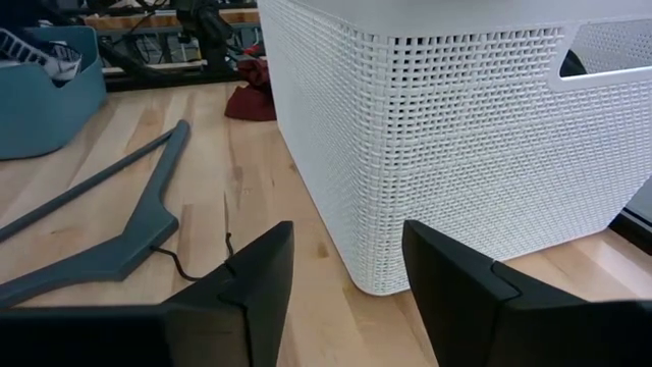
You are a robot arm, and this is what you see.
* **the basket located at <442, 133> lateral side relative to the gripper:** right
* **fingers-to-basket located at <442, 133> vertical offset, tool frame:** up 2 cm
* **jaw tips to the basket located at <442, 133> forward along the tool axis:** 8 cm
